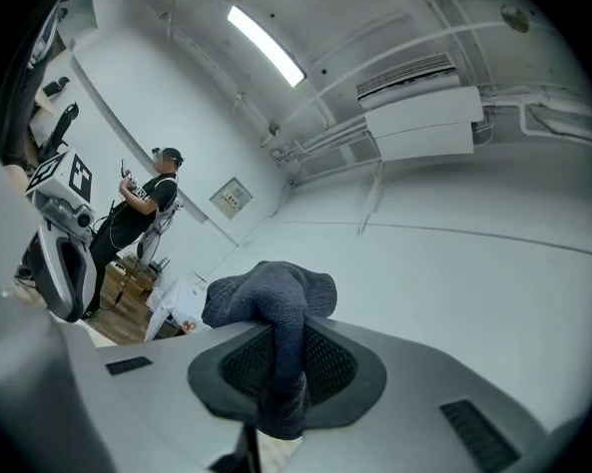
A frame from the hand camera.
In camera coordinates, the cloth seen at (276, 318) has a depth of 0.08 m.
Along the camera's viewing axis, the spot at pixel (298, 186) is 2.84 m out.
The range from the camera to the spot at pixel (305, 115) is 1.87 m.
In camera coordinates, the spot at pixel (350, 157) has a depth of 1.96 m.
The range from the camera to the spot at pixel (184, 270) is 1.99 m.
The estimated depth of the spot at pixel (200, 219) from the camera is 2.10 m.
The camera is separated from the spot at pixel (339, 174) by 2.11 m.
By my estimate, the spot at pixel (231, 106) is 2.06 m from the camera.
